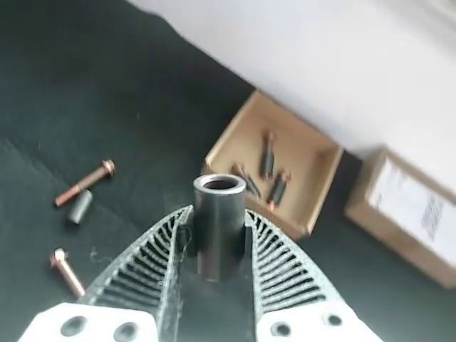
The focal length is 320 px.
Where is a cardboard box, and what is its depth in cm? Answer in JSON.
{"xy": [306, 152], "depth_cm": 51.2}
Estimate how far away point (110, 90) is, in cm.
47.5
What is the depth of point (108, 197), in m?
0.398
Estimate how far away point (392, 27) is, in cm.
39.7
